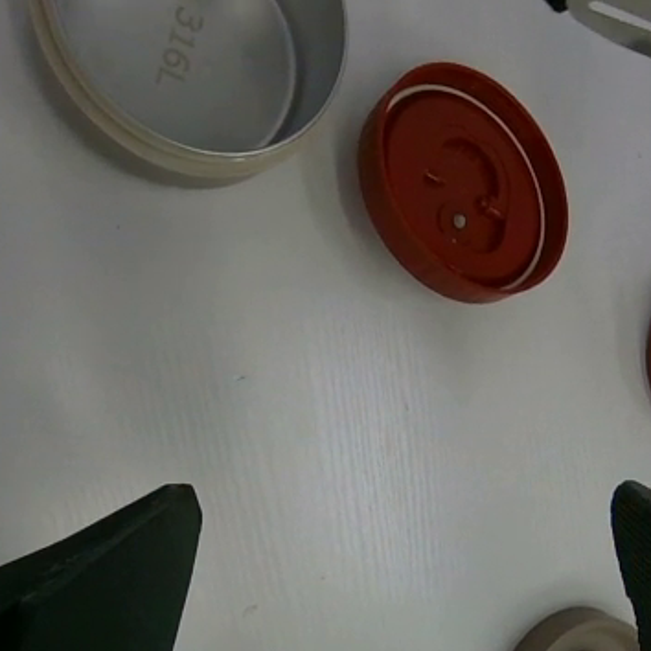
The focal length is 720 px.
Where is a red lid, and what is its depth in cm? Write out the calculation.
Position in the image: (460, 170)
Edges: (406, 73), (515, 292)
Apparent size = √((515 − 406)² + (292 − 73)²) = 245 px
Physical size ≈ 11.5 cm
Depth = focal length × physical size / apparent size = 720 × 11.5 / 245 = 33.8 cm
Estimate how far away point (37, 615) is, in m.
0.09
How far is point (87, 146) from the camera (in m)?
0.29
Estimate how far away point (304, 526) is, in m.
0.34
